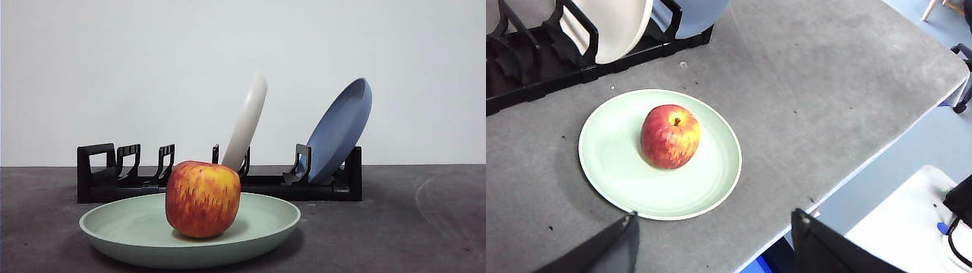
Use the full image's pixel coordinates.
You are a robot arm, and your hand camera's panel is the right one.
- hand lateral shift for the apple seen at [670, 137] (inches; positive means right): -2
- forward distance from the fingertips along the approach axis to the apple seen at [670, 137] (inches): 11
